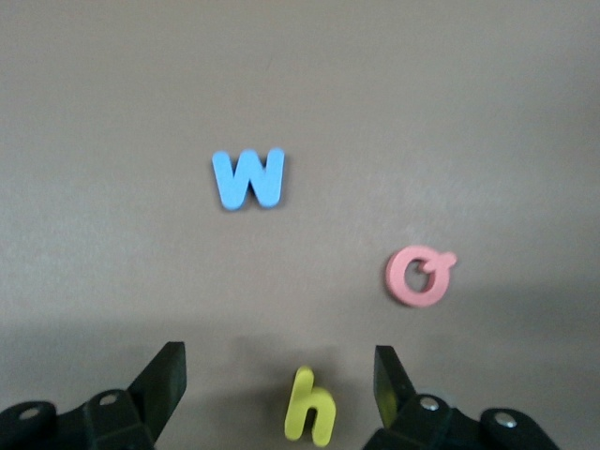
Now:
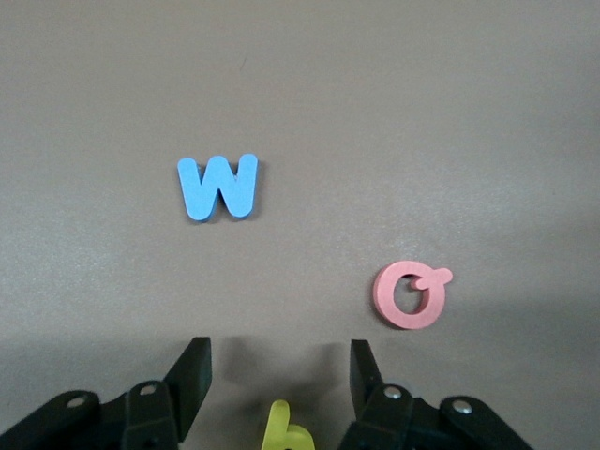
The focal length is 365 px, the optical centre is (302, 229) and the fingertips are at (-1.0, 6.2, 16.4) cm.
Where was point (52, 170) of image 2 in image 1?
[97, 161]
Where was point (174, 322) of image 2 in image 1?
[211, 299]
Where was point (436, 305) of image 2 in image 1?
[441, 285]
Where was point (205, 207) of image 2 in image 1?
[238, 197]
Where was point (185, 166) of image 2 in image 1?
[219, 159]
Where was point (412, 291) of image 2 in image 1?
[420, 273]
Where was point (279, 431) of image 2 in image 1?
[304, 393]
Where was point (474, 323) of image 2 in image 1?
[475, 302]
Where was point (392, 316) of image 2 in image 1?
[402, 295]
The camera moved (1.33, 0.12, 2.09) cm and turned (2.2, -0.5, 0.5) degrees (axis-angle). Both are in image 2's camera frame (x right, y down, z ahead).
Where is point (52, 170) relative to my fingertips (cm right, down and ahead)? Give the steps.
Match in image 1: (97, 161)
Lens distortion: small
Corrected for the turn = (97, 161) rotated by (-2.2, 0.5, -0.5) degrees = (102, 177)
Parallax in x = 102 - 52 = 50 px
Pixels from centre = 102 - 302 = -200 px
Depth = (focal length * move right - pixels from centre * move ahead) / parallax = (365 * 1.33 - (-200) * 2.09) / 50 = (485.45 - (-418)) / 50 = 903.45 / 50 = 18.1 cm
Right of the camera ~ -12.6 cm
Down from the camera ~ -3.0 cm
From the fingertips = (right, down, depth) - fingertips = (-12.6, -3.0, 18.1) - (-1.0, 6.2, 16.4) = (-11.6, -9.2, 1.7) cm
Between the fingers? no
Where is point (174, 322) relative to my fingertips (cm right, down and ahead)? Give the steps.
Match in image 1: (211, 299)
Lens distortion: small
Corrected for the turn = (211, 299) rotated by (-2.2, 0.5, -0.5) degrees = (214, 314)
Parallax in x = 214 - 174 = 40 px
Pixels from centre = 214 - 302 = -88 px
Depth = (focal length * move right - pixels from centre * move ahead) / parallax = (365 * 1.33 - (-88) * 2.09) / 40 = (485.45 - (-183.92)) / 40 = 669.37 / 40 = 16.7 cm
Right of the camera = (x - centre x) * depth / focal length = (174 - 302) * 16.7 / 365 = -5.9 cm
Down from the camera = (y - centre y) * depth / focal length = (322 - 229) * 16.7 / 365 = 4.3 cm
From the fingertips = (right, down, depth) - fingertips = (-5.9, 4.3, 16.7) - (-1.0, 6.2, 16.4) = (-4.9, -1.9, 0.3) cm
Between the fingers? no
